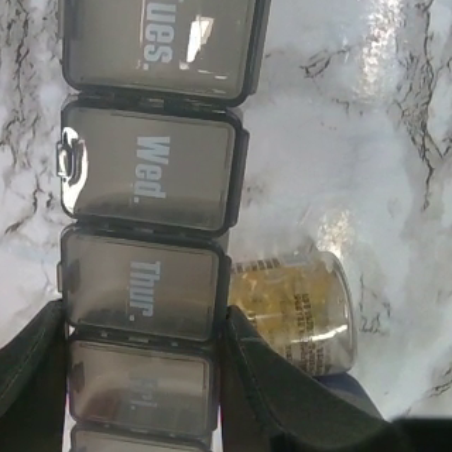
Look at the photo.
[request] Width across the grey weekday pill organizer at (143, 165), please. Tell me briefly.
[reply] 26 mm wide.
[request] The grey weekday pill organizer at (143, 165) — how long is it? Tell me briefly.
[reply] I'd guess 41 mm.
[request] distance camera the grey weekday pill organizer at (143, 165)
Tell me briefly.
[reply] About 122 mm.
